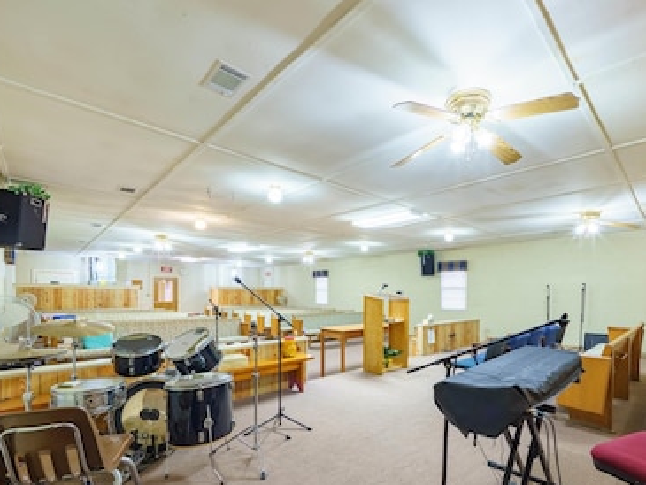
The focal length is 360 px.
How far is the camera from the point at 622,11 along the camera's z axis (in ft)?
4.68

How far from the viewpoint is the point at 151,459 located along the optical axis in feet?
8.89

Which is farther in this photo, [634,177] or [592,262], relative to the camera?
[592,262]

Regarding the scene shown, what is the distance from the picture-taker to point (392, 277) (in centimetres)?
956

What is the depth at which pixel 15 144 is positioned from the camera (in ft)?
10.5

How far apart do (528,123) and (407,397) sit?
10.3 ft

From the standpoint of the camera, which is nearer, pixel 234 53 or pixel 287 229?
pixel 234 53

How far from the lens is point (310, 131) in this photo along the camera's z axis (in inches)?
105

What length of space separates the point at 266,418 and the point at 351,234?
13.1 ft

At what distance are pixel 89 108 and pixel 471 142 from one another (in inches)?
94.1

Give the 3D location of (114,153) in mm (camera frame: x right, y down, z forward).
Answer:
(-1586, -651, 3266)

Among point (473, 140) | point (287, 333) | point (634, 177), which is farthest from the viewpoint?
point (287, 333)

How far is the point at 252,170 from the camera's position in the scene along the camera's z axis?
11.5 feet

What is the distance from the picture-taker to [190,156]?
3231 mm

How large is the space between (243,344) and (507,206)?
3.75 m

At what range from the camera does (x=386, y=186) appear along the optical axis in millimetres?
3821

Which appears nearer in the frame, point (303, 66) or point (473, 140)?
point (303, 66)

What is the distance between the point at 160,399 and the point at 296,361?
1.66m

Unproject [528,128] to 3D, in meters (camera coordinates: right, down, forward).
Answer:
(1.43, -0.76, 2.41)

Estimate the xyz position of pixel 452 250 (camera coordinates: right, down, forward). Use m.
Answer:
(3.17, 0.24, 8.26)

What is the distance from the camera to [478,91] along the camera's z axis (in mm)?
1945

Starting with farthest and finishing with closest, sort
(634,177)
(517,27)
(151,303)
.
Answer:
(151,303) → (634,177) → (517,27)

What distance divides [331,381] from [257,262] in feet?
28.3
